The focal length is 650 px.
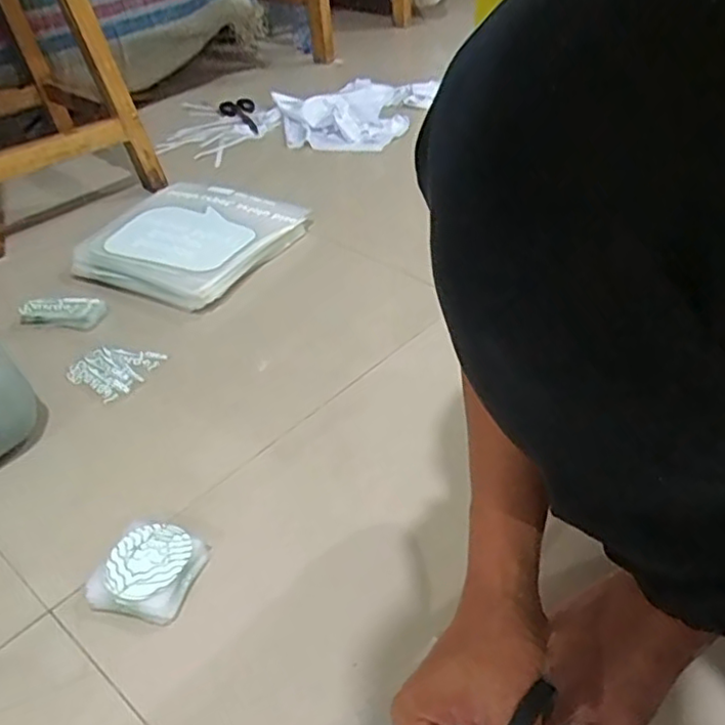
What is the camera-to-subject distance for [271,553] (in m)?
0.59

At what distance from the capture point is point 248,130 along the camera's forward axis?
4.398 ft

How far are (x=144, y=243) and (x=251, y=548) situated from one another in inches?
21.08

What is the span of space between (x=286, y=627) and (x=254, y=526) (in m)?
0.11

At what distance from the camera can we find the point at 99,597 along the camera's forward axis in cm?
55.2

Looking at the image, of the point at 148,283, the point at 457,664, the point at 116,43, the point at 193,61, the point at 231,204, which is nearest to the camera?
the point at 457,664

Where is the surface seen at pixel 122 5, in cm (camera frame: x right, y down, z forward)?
(-42.9, -63.5, 125.7)

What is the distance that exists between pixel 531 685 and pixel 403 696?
2.77 inches

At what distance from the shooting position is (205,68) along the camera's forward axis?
5.426ft

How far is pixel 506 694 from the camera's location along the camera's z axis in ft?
1.05

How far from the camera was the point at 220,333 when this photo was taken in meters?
0.86

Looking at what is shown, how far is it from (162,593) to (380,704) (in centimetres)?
20.5

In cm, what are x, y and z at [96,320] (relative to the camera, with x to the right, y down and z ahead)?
(-34.0, -5.1, 86.4)

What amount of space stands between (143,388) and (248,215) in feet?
1.15

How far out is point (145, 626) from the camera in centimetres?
53.8

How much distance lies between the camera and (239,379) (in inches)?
31.79

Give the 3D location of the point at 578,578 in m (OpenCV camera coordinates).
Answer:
(0.185, 0.186, 0.538)

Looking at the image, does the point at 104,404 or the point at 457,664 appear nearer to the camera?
the point at 457,664

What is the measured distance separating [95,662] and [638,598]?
432 mm

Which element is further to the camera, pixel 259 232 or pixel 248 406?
pixel 259 232

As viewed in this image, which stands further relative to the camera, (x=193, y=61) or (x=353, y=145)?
(x=193, y=61)

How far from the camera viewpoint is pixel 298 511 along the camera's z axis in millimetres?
626

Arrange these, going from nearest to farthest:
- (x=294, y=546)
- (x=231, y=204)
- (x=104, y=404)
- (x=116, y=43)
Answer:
(x=294, y=546) → (x=104, y=404) → (x=231, y=204) → (x=116, y=43)
